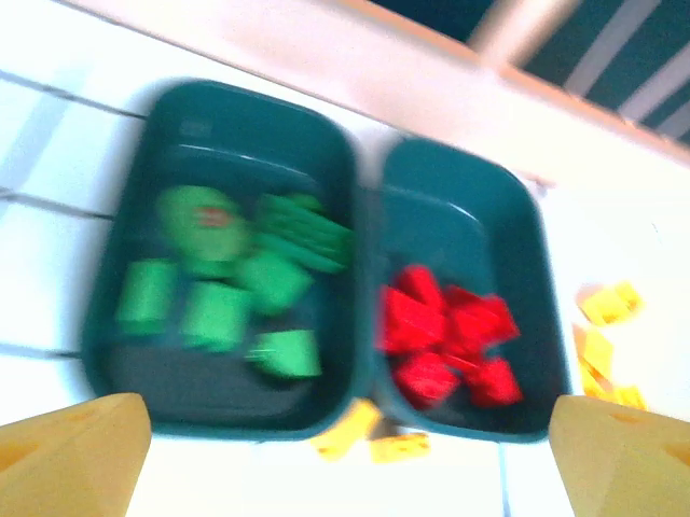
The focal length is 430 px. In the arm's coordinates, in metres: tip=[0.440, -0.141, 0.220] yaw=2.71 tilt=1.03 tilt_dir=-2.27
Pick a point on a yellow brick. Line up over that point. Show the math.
Yellow brick: pixel (391, 449)
Spot straight below the gripper: (211, 468)
Error right in the image ≈ 0.105 m
Error up in the image ≈ 0.012 m
Image right, in the arm's axes = (cos(yaw), sin(yaw)) = (cos(2.71), sin(2.71)) = (-0.908, 0.418)
Image up, in the arm's axes = (-sin(yaw), cos(yaw)) = (-0.418, -0.908)
Move = error right * image right + error up * image up = 0.105 * (-0.908, 0.418) + 0.012 * (-0.418, -0.908) = (-0.100, 0.033) m
Target = tip + move = (0.440, -0.141) + (-0.100, 0.033) = (0.340, -0.108) m
Length of the move = sqrt((-0.100)^2 + 0.033^2) = 0.105 m
Lined up before the move (within 0.02 m)? 0.105 >= 0.02, so no
